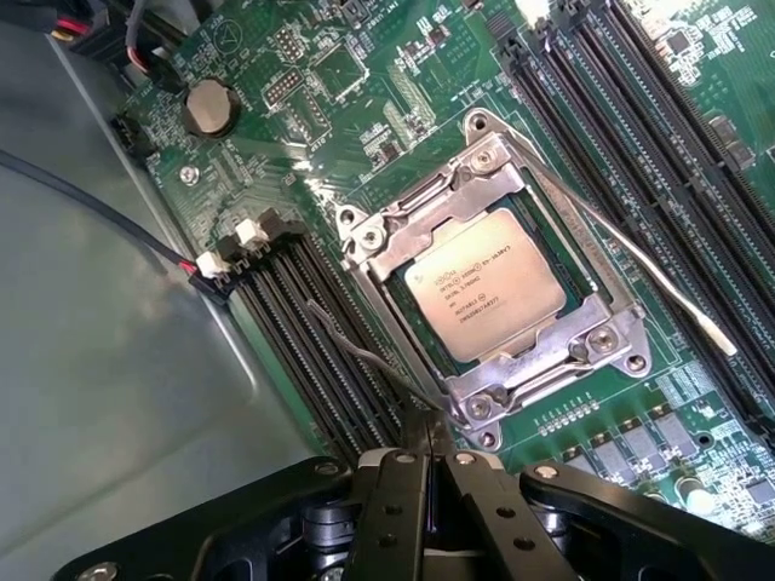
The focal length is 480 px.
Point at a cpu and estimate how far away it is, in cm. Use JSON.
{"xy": [484, 286], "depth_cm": 15.7}
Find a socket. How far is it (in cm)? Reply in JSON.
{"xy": [363, 248], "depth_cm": 17.0}
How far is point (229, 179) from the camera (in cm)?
18.8
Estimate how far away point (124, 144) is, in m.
0.19
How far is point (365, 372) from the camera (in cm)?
17.9
